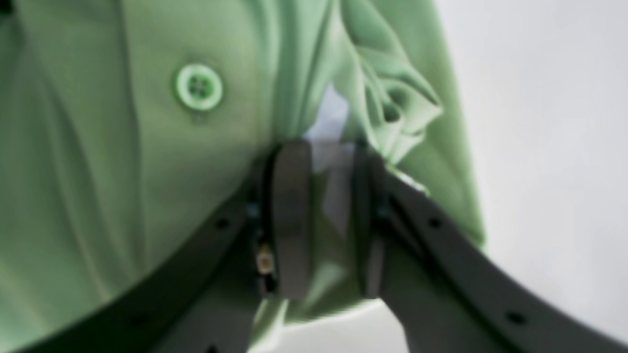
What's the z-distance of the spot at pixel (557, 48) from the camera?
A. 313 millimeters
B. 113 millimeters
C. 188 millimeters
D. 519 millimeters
B
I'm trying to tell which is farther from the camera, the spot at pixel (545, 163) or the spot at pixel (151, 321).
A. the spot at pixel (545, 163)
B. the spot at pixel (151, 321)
A
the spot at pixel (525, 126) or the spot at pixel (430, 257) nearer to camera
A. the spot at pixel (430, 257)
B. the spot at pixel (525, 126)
A
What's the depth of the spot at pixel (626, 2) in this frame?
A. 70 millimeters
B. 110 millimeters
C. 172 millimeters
B
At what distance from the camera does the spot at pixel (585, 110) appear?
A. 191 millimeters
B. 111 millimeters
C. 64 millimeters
B
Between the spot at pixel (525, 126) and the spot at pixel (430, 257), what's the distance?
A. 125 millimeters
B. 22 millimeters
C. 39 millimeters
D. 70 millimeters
D
